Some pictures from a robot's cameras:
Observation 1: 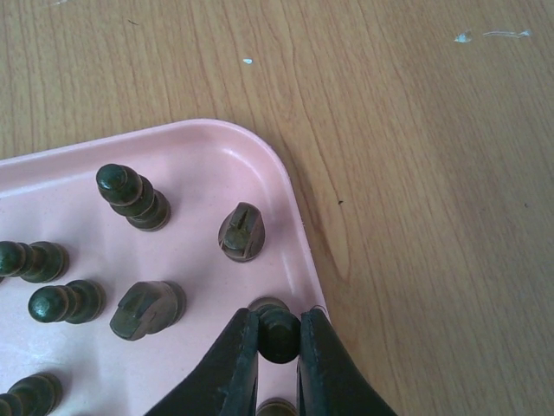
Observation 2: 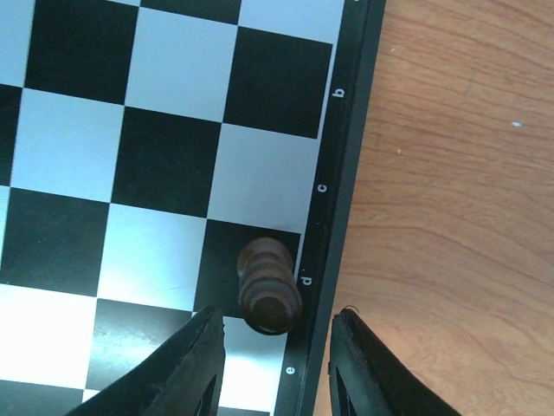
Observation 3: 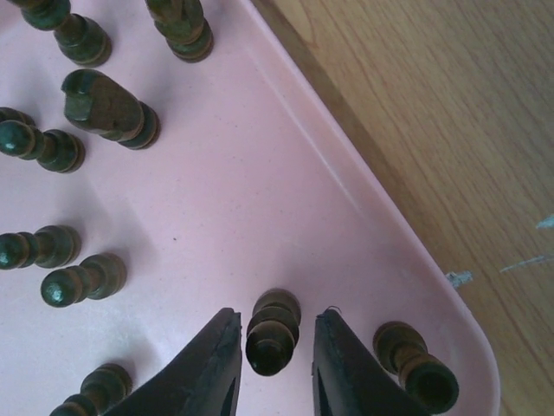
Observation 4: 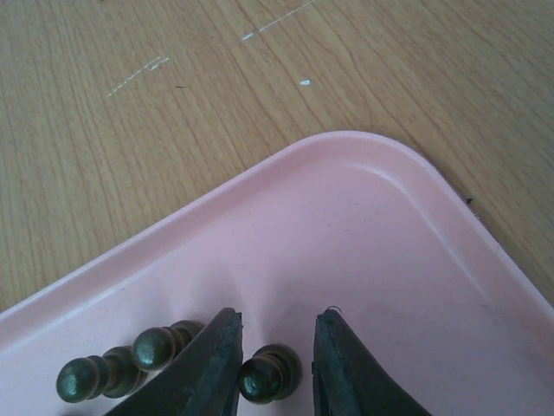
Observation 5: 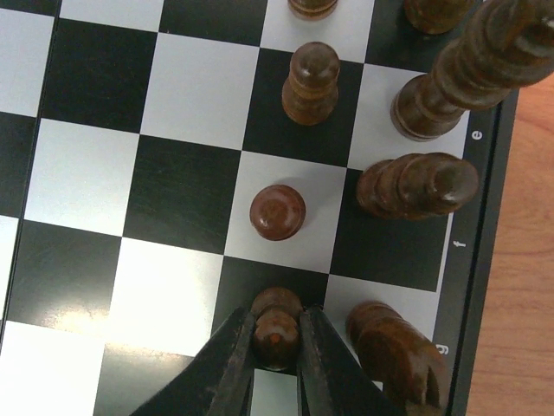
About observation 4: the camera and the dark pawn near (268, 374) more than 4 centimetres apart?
yes
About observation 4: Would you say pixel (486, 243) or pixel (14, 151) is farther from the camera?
pixel (14, 151)
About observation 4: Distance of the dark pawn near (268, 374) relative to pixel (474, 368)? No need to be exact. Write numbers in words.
six centimetres
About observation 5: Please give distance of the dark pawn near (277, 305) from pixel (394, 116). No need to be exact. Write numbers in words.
six centimetres
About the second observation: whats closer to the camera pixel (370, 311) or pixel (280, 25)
pixel (280, 25)
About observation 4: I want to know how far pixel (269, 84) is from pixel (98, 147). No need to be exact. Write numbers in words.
eight centimetres
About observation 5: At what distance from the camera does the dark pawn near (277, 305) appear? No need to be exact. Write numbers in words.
nine centimetres
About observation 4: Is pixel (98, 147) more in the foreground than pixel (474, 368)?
no
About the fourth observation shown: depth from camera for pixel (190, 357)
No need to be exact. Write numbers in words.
six centimetres
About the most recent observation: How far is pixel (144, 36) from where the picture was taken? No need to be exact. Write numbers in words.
ten centimetres
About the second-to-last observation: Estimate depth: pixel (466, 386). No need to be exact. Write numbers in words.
nine centimetres
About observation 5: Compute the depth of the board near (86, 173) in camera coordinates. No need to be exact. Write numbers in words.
ten centimetres
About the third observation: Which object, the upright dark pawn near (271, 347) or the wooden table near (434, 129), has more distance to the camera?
the wooden table
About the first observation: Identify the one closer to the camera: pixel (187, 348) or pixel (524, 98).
pixel (187, 348)
